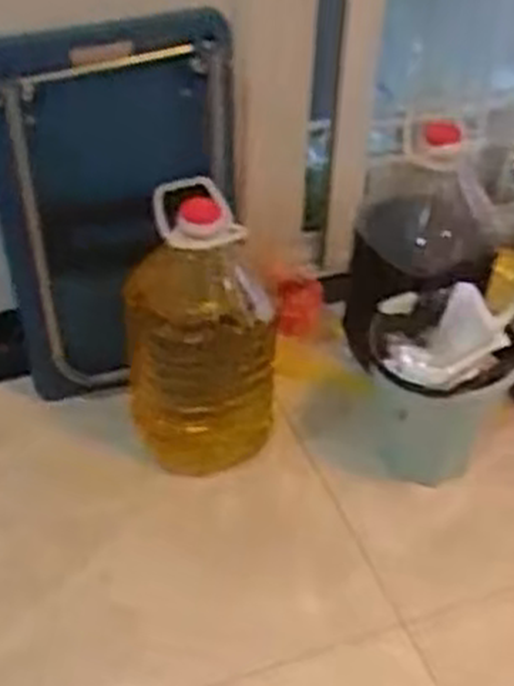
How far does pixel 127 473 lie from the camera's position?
1.823 metres

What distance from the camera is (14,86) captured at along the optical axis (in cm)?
163.4

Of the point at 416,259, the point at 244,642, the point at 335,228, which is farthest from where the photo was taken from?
the point at 335,228

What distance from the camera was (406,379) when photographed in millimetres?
1597

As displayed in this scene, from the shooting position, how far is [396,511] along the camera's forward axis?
172.9cm

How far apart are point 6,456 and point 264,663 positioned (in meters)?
0.685

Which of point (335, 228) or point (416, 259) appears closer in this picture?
point (416, 259)

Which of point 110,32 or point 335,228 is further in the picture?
point 335,228

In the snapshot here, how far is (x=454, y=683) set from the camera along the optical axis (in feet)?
5.086

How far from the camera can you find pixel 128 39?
170.1cm

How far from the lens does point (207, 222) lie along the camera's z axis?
1589 millimetres

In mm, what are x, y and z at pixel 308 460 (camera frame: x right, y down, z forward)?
(94, 220, 1789)

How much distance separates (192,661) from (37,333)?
0.776 metres

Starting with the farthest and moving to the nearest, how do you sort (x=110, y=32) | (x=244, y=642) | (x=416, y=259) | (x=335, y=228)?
(x=335, y=228), (x=416, y=259), (x=110, y=32), (x=244, y=642)

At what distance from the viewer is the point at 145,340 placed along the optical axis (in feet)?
5.547

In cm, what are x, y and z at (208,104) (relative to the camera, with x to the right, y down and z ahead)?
(-8.8, -42.0, 177.2)

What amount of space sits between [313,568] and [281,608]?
94 millimetres

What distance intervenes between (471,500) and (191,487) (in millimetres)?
509

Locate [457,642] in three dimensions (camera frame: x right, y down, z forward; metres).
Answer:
(0.336, 0.503, 1.595)

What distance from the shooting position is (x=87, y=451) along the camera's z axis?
1.869 metres

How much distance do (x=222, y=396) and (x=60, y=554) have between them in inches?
16.98

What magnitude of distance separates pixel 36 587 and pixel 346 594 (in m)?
0.549

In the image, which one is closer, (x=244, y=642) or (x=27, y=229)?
(x=244, y=642)
